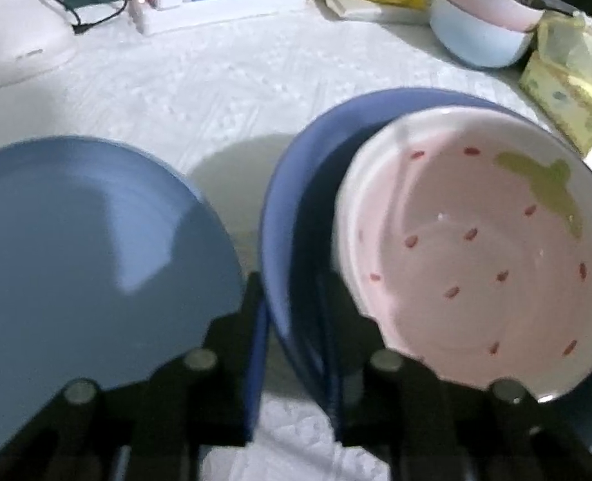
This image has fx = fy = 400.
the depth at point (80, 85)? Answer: 10.6 in.
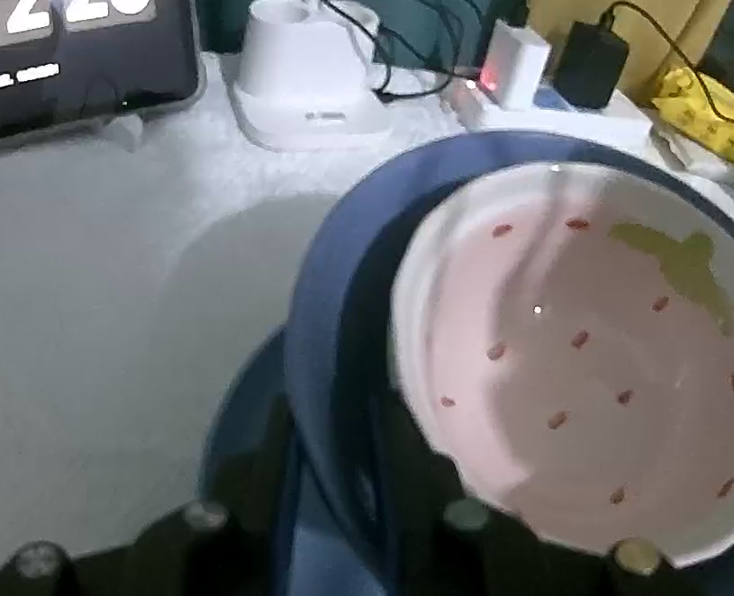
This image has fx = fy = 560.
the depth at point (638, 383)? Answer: 6.4 in.
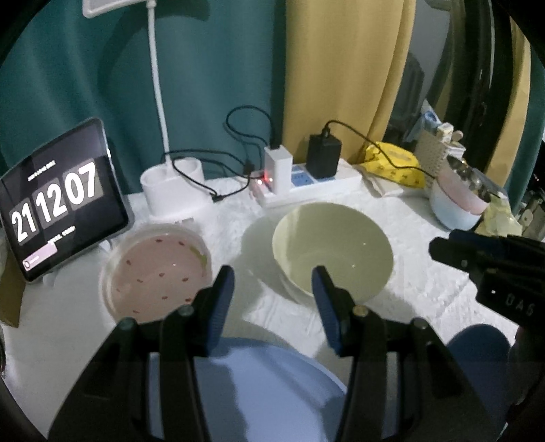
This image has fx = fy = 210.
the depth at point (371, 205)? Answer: 12.7 in.
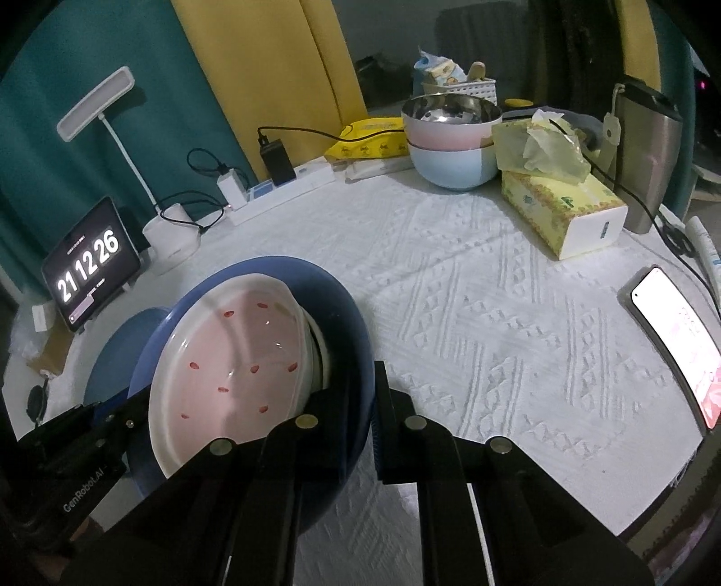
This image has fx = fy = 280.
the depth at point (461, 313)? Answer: 8.0 in.
